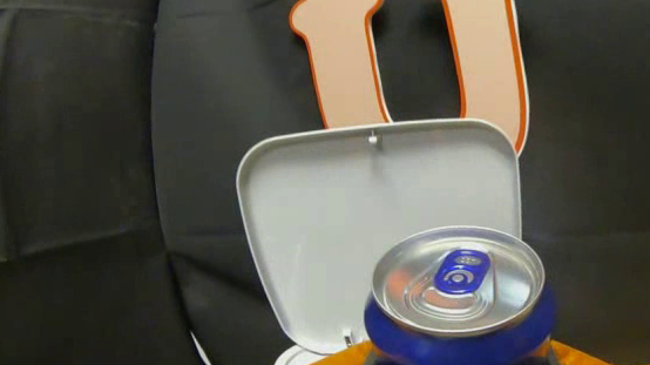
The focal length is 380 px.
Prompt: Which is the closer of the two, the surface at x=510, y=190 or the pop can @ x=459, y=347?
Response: pop can @ x=459, y=347

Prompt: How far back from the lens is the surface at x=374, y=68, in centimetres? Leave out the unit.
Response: 47.9

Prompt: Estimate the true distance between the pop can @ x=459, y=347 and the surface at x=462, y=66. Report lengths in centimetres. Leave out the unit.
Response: 37.2

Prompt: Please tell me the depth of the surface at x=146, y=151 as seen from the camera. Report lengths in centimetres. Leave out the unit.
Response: 65.3

